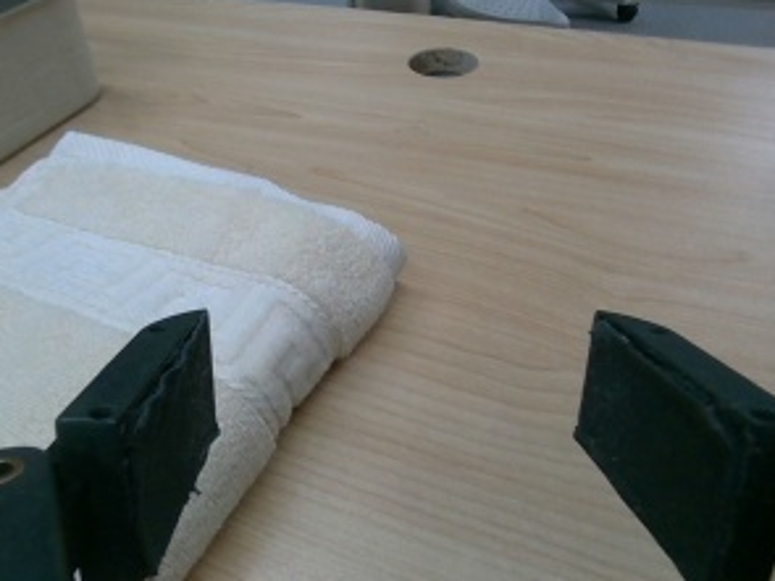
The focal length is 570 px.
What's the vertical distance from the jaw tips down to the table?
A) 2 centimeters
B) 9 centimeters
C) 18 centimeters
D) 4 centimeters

B)

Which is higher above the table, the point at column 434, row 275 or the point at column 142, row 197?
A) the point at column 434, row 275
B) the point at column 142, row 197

B)

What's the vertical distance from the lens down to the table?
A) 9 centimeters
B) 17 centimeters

B)

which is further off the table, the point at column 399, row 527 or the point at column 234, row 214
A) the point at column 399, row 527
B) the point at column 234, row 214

B)

